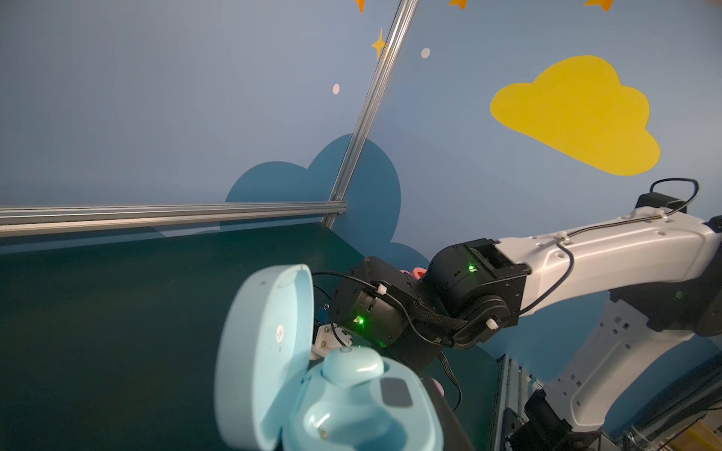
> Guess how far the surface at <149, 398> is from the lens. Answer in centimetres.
30.3 centimetres.
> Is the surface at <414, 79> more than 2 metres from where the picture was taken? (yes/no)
No.
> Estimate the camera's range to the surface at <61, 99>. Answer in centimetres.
35.4 centimetres.
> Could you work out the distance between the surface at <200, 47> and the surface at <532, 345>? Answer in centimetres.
94.2 centimetres.
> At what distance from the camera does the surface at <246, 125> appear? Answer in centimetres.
55.8 centimetres.
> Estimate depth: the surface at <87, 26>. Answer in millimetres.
338 millimetres.
